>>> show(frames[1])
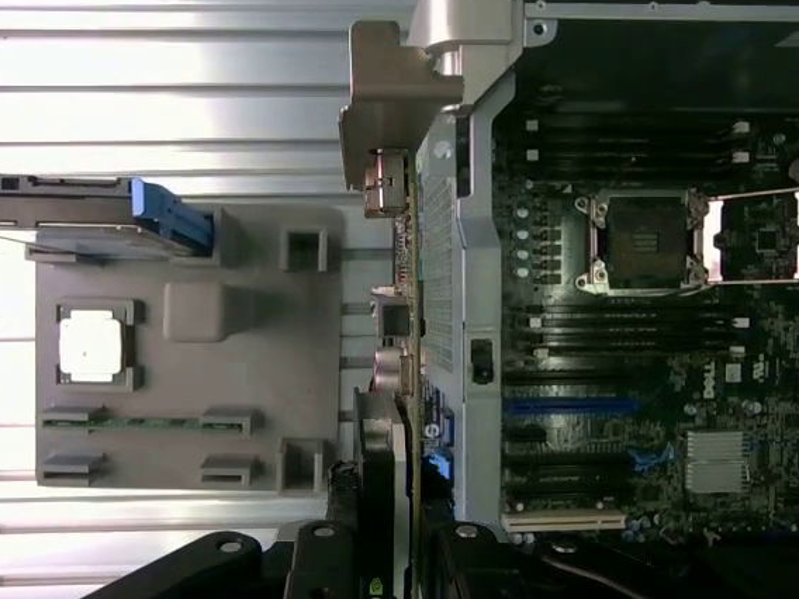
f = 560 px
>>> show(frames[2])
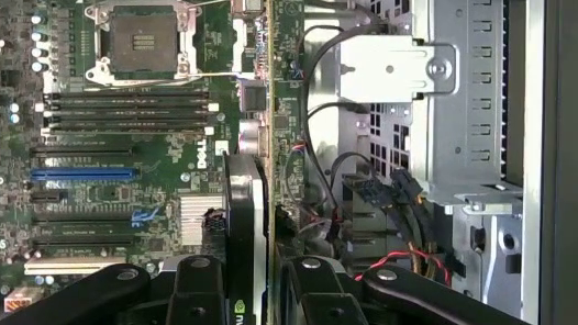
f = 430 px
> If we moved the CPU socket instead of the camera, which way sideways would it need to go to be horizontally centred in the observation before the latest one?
Left.
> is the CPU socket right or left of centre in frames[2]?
Left.
